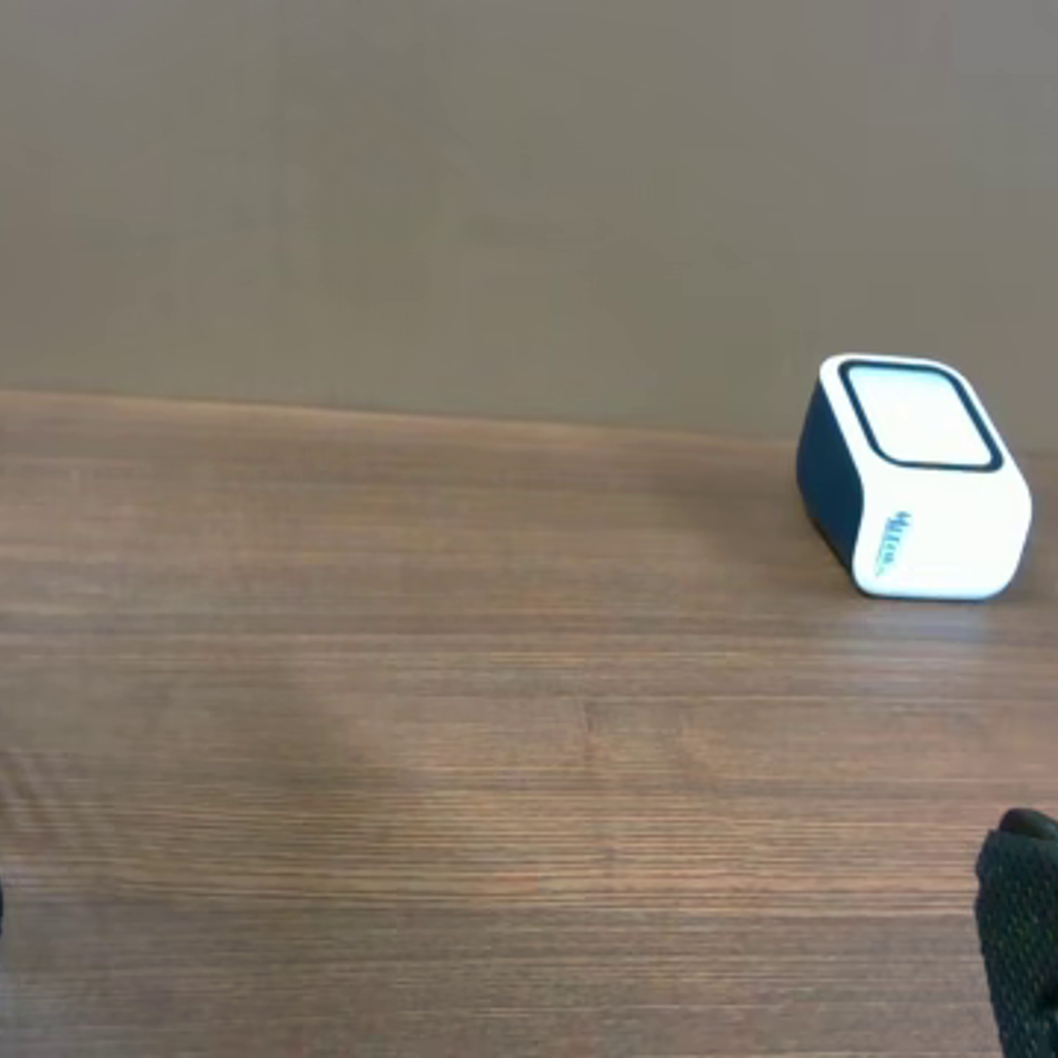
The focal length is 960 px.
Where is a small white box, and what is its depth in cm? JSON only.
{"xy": [918, 501], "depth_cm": 46.0}
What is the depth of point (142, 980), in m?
0.27
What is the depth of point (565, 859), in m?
0.32
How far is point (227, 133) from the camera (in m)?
0.53
